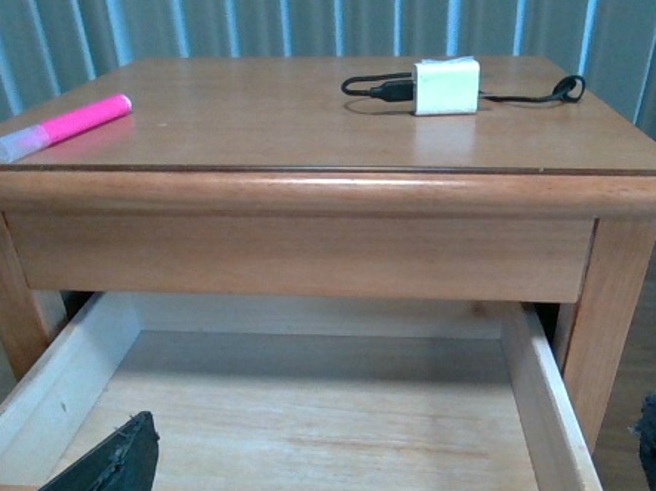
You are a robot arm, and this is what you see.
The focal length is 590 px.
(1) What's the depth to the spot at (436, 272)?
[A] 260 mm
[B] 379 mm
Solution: [B] 379 mm
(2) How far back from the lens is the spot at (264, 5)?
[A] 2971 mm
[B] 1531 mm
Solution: [B] 1531 mm
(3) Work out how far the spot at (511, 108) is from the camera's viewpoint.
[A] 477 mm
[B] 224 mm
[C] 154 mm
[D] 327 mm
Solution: [A] 477 mm
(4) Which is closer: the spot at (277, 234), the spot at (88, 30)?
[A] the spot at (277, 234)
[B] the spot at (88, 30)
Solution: [A] the spot at (277, 234)
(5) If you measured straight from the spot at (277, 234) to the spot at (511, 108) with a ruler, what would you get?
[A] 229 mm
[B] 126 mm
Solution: [A] 229 mm
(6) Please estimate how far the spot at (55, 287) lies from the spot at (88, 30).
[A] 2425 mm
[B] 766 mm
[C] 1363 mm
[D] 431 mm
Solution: [C] 1363 mm
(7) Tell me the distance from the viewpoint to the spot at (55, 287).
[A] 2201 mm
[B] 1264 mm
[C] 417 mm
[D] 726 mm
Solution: [C] 417 mm
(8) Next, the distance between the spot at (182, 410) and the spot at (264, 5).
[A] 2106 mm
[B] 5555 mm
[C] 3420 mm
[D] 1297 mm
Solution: [D] 1297 mm
